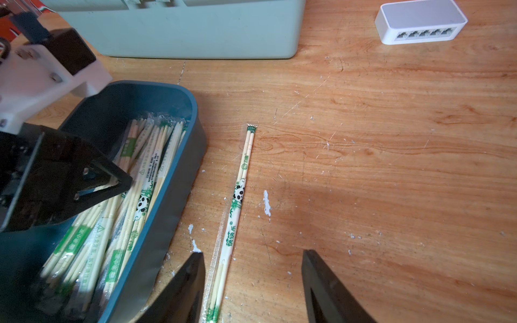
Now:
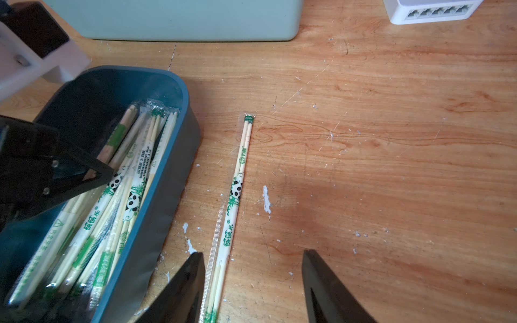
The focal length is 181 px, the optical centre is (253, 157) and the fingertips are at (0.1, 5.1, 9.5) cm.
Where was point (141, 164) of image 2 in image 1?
[150, 169]
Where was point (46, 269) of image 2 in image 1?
[63, 266]
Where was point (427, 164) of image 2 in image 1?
[417, 171]
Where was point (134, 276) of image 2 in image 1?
[143, 272]
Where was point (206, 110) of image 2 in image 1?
[212, 120]
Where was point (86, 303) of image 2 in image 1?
[99, 298]
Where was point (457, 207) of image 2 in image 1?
[446, 212]
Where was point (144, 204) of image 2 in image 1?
[154, 205]
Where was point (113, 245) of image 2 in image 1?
[124, 244]
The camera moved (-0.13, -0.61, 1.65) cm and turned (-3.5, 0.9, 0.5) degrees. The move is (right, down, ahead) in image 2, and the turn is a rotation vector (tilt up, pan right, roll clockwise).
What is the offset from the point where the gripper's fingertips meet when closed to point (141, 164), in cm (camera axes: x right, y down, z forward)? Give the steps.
In image 1: (150, 169)
Lens distortion: small
Without the rotation = (150, 169) rotated by (3.5, -0.9, -0.5) degrees = (147, 159)
Shift in x = 147 - 141 = 6 px, too small to triangulate
Depth by eye ≈ 21.6 cm
Right of the camera ≈ -13.3 cm
Down from the camera ≈ 0.7 cm
From the fingertips = (right, down, depth) - fingertips = (-13.3, 0.7, 21.6) - (0.1, 5.1, 9.5) = (-13.4, -4.4, 12.1) cm
If I closed now, would that point be between the fingertips? no
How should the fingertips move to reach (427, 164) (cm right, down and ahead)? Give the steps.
In image 1: (417, 171)
Lens distortion: small
Without the rotation = (417, 171) rotated by (3.5, -0.9, -0.5) degrees = (412, 158)
Shift in x = 412 - 427 = -15 px
Pixels from centre = 412 - 253 = 159 px
Depth = (focal length · move right - pixels from centre · move ahead) / shift = (181 · (-0.13) - 159 · 1.65) / (-15) = (-23.53 - 262.35) / (-15) = -285.88 / (-15) = 19.1 cm
Right of the camera = (x - centre x) · depth / focal length = (427 - 253) · 19.1 / 181 = 18.4 cm
Down from the camera = (y - centre y) · depth / focal length = (164 - 157) · 19.1 / 181 = 0.7 cm
From the fingertips = (right, down, depth) - fingertips = (18.4, 0.7, 19.1) - (0.1, 5.1, 9.5) = (18.3, -4.4, 9.6) cm
If I closed now, would that point be between the fingertips? no
